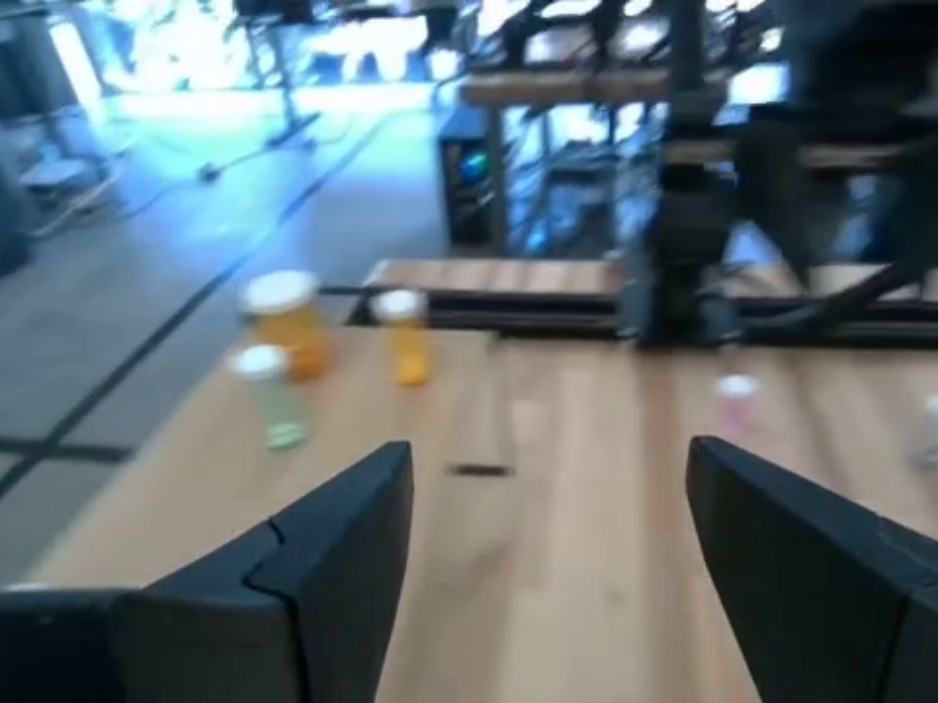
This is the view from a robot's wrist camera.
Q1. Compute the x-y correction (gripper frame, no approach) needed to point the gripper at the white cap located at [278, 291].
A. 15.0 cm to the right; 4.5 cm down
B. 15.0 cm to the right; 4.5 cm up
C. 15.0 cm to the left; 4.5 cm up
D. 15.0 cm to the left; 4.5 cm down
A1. D

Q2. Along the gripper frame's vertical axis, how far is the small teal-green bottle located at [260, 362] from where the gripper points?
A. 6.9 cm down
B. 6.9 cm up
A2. A

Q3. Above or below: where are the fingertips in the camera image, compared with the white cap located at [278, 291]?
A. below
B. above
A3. A

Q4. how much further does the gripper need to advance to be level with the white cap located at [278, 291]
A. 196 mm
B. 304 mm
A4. B

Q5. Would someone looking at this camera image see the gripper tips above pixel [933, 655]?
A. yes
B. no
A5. A

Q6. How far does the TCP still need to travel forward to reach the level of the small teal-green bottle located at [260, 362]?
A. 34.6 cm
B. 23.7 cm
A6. B

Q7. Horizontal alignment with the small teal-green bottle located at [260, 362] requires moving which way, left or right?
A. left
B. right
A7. A

